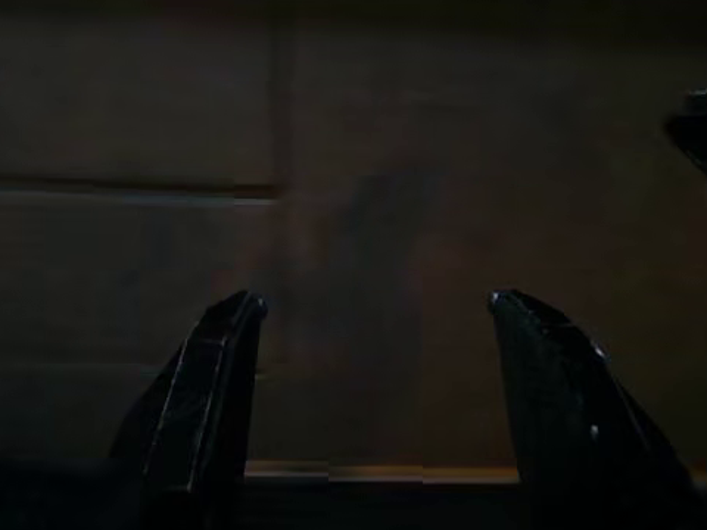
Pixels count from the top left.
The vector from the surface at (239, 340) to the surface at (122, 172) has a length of 0.421 meters.
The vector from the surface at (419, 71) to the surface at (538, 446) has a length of 0.359 meters.
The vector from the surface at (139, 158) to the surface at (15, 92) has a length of 0.096 meters.
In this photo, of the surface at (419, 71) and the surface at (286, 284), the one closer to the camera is the surface at (419, 71).
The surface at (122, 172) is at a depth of 0.466 meters.
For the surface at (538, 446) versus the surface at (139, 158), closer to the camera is the surface at (538, 446).
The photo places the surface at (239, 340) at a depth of 0.089 meters.
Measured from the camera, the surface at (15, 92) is 0.411 meters away.
